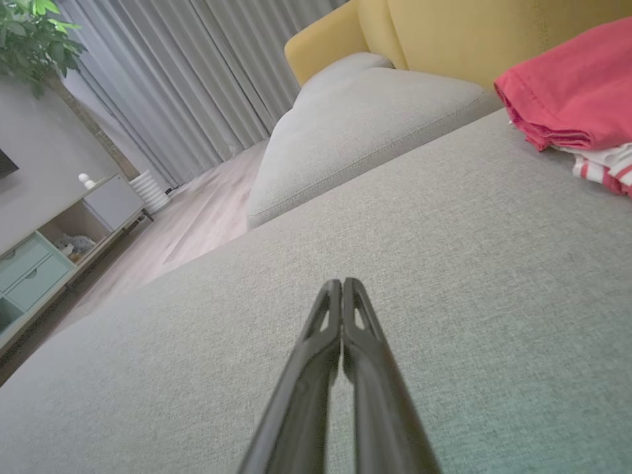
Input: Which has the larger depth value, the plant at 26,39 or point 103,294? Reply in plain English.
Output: The plant at 26,39, I'd say.
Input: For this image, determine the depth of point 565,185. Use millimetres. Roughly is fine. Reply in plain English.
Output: The depth is 209 millimetres.
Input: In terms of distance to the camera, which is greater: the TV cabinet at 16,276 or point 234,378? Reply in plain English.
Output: Probably the TV cabinet at 16,276.
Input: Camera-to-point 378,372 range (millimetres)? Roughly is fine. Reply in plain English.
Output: Close to 65 millimetres.
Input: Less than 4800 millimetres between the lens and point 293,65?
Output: Yes
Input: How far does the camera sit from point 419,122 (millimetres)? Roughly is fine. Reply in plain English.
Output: Estimated at 592 millimetres.
